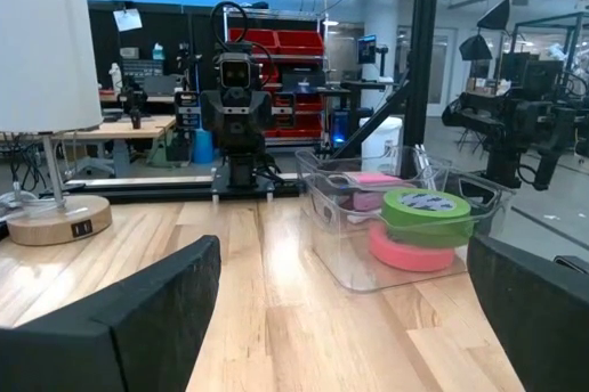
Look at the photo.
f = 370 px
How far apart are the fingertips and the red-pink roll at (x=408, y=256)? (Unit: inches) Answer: The straight-line distance between the gripper tips and the red-pink roll at (x=408, y=256) is 16.1 inches.
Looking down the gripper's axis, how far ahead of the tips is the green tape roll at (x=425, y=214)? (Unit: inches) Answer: Measured along the approach axis, the fingertips are short of the green tape roll at (x=425, y=214) by 13.7 inches.
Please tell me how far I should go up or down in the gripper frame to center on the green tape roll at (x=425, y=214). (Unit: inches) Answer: The gripper's vertical error to the green tape roll at (x=425, y=214), expressed in its own frame, is 5.5 inches down.
